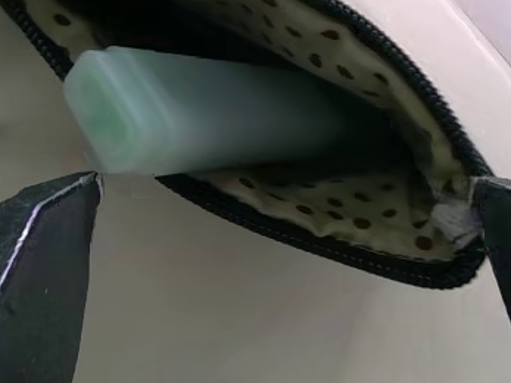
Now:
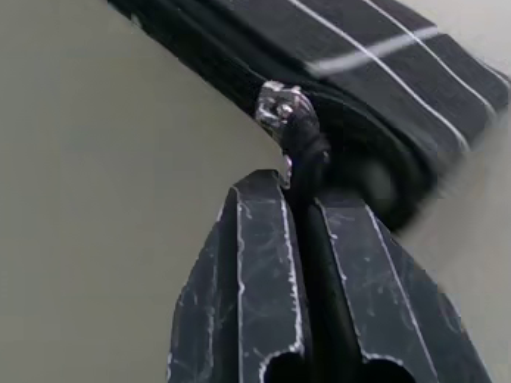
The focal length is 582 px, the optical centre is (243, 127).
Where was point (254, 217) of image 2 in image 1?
on the gripper
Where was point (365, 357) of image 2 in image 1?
on the gripper
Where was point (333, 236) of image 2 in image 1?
on the gripper
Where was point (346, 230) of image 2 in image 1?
on the gripper
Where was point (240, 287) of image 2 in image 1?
on the gripper
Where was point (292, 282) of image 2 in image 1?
on the gripper
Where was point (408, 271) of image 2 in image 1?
on the gripper
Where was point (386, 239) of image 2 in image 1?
on the gripper
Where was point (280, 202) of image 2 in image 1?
on the gripper
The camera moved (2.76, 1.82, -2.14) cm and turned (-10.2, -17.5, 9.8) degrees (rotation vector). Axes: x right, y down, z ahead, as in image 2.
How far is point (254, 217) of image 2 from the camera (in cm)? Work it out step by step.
Same point in image 1: it moves with the camera, so can't triangulate
Depth ~ 7.5 cm
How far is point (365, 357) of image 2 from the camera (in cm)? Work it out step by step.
Same point in image 1: it moves with the camera, so can't triangulate
Depth ~ 5.7 cm
